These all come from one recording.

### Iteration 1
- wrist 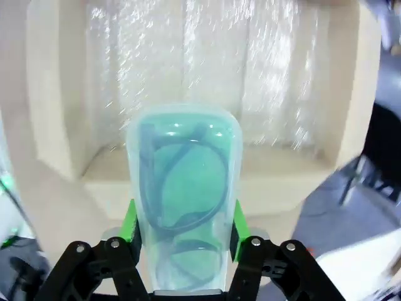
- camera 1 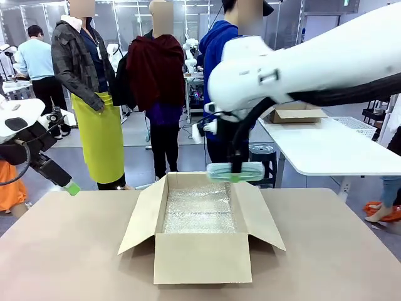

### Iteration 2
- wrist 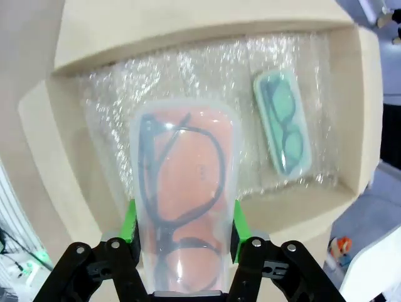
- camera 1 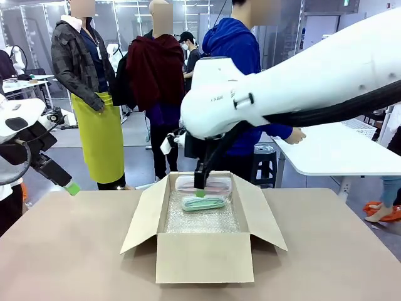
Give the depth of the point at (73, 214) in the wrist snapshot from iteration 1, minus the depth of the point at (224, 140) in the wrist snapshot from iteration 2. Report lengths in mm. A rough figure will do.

251 mm

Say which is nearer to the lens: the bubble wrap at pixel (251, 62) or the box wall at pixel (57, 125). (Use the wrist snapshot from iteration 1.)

The box wall

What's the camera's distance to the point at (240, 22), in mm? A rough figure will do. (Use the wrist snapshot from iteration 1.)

Approximately 279 mm

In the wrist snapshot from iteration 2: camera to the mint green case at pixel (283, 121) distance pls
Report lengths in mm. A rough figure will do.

Approximately 301 mm

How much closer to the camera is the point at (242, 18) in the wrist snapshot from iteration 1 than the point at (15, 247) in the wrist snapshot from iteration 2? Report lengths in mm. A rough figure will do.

193 mm

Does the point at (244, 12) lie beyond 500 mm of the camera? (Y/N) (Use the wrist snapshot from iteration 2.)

N

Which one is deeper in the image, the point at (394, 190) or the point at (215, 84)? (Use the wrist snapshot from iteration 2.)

The point at (394, 190)

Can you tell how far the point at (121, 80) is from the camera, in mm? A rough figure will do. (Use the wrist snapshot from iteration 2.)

Approximately 262 mm

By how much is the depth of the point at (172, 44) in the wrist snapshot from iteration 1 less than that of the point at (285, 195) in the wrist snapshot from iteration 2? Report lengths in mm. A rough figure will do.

61 mm

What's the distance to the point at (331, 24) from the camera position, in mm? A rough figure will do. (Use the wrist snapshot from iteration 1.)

Approximately 261 mm

